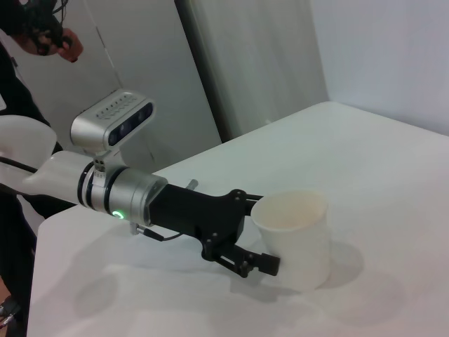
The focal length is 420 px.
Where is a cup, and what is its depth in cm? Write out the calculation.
Position in the image: (295, 235)
Edge pixels: (287, 192), (297, 289)
Size in pixels = √((297 - 287)² + (289 - 192)²) = 98 px
Actual size ≈ 9.7 cm
Distance from the camera = focal length × actual size / size in pixels = 420 × 9.7 / 98 = 41.6 cm
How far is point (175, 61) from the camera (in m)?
2.16
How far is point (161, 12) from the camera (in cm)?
205.4
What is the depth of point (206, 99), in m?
2.29
